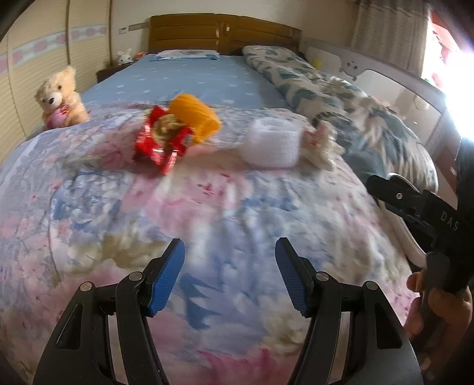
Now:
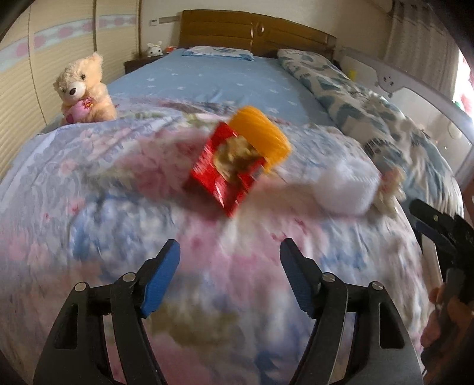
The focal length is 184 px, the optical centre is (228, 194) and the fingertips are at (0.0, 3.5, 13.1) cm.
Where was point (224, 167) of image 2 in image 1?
[160, 138]
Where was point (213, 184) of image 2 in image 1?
[151, 150]
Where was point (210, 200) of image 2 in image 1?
[151, 164]
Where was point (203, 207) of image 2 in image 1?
[147, 170]
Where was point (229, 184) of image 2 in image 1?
[164, 150]
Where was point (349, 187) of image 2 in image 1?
[265, 141]
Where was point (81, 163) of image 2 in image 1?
[61, 155]
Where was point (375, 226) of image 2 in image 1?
[310, 178]
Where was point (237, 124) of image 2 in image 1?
[173, 108]
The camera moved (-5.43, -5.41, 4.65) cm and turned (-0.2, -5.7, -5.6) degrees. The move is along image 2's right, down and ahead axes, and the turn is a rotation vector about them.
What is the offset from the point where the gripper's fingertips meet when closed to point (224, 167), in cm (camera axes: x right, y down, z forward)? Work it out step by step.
Match in image 1: (160, 138)
Lens distortion: too large to triangulate
Depth by eye ≈ 17.2 cm
Right of the camera = (x - centre x) · depth / focal length = (224 - 228) · 17.2 / 184 = -0.4 cm
Down from the camera = (y - centre y) · depth / focal length = (167 - 194) · 17.2 / 184 = -2.5 cm
From the fingertips = (right, down, depth) - fingertips = (-0.4, -2.5, 17.2) - (0.0, 3.5, 13.1) = (-0.4, -6.0, 4.1) cm
Between the fingers? no
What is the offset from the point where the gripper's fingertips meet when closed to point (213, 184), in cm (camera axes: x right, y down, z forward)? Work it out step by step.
Match in image 1: (151, 150)
Lens distortion: too large to triangulate
Depth by eye ≈ 16.8 cm
Right of the camera = (x - centre x) · depth / focal length = (213 - 228) · 16.8 / 184 = -1.4 cm
Down from the camera = (y - centre y) · depth / focal length = (184 - 194) · 16.8 / 184 = -0.9 cm
From the fingertips = (right, down, depth) - fingertips = (-1.4, -0.9, 16.8) - (0.0, 3.5, 13.1) = (-1.4, -4.4, 3.7) cm
Between the fingers? no
